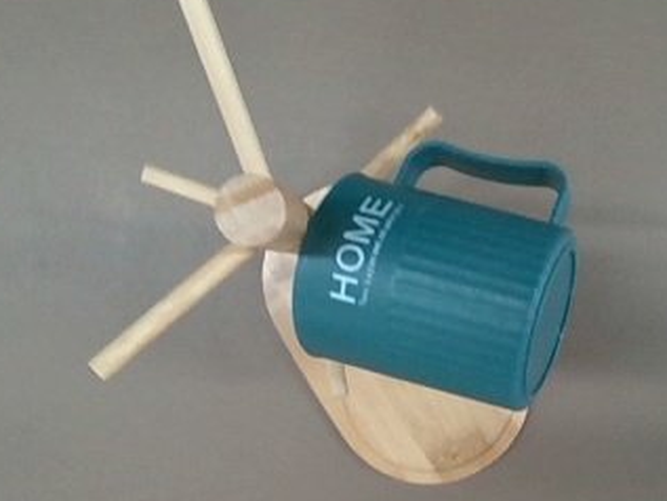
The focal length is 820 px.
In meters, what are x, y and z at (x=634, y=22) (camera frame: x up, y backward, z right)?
(0.151, -0.552, 0.201)

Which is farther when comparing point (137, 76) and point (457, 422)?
point (137, 76)

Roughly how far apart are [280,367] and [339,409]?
0.167 ft

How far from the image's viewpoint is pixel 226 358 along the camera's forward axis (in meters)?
0.571

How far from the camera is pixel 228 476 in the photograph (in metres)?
0.569

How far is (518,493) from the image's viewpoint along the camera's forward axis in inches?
21.61

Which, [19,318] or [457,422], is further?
[19,318]

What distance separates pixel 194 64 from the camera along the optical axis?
1.898ft

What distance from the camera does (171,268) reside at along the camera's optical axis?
576 millimetres

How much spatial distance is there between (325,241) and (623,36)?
1.092ft

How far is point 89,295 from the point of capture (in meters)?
0.581

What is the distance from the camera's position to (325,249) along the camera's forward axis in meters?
0.322

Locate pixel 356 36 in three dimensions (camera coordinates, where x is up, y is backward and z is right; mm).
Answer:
(142, -569, 17)

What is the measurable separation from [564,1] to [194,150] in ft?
0.880

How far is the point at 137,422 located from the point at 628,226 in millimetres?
366

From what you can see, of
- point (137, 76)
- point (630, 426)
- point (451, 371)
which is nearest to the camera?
point (451, 371)

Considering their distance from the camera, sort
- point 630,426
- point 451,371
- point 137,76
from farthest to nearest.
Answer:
point 137,76 → point 630,426 → point 451,371

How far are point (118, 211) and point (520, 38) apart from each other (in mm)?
298

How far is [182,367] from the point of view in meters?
0.574

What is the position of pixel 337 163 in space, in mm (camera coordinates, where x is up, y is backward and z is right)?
(58, -568, 4)

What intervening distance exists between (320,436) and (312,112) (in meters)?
0.223

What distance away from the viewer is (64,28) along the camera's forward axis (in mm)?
588
